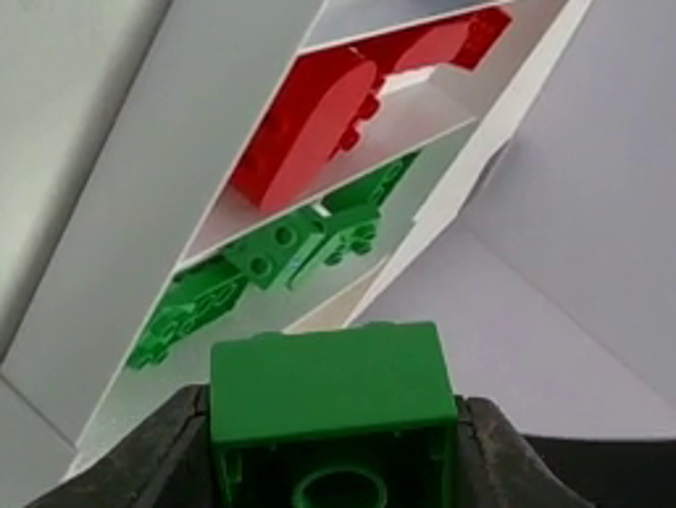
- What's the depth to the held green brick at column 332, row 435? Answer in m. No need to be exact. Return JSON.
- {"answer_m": 0.13}
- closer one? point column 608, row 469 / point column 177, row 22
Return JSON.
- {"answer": "point column 608, row 469"}
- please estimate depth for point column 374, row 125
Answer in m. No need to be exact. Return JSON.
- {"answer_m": 0.46}
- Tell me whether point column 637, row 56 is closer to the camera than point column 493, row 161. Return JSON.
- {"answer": true}
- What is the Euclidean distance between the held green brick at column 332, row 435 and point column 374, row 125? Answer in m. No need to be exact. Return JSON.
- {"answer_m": 0.34}
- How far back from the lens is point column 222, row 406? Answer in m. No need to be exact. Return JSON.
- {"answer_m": 0.14}
